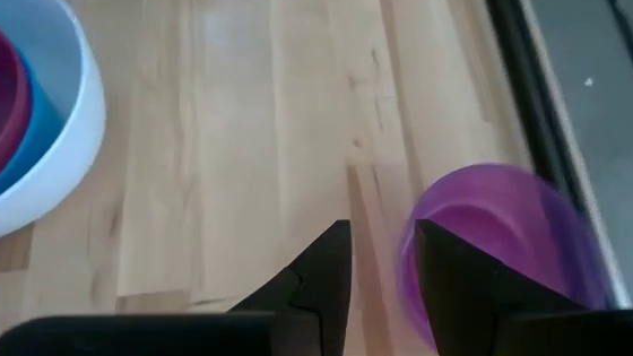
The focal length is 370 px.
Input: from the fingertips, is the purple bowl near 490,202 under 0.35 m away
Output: Yes.
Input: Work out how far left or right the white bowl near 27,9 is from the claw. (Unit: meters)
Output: About 0.182 m to the left.
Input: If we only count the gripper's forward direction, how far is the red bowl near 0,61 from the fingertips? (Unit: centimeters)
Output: Roughly 9.7 cm.
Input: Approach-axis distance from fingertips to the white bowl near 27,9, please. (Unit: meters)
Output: Around 0.113 m to go.
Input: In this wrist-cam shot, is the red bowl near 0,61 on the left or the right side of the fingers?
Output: Confirmed: left.
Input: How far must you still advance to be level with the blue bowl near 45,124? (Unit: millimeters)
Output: The blue bowl near 45,124: 79 mm.
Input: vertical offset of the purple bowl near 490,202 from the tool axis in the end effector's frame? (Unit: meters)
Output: Move 0.054 m down.
